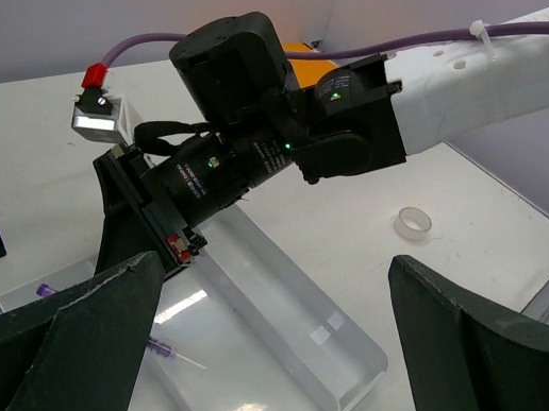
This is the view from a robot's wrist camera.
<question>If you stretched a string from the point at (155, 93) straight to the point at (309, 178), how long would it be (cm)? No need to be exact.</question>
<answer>47 cm.</answer>
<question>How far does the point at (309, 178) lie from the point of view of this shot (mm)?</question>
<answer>314 mm.</answer>
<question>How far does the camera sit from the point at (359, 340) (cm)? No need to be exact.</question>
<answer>42 cm.</answer>
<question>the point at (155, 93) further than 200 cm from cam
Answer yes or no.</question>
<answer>No.</answer>
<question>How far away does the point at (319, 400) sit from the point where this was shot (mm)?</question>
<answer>380 mm.</answer>
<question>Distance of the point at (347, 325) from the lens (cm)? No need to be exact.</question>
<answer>42 cm.</answer>
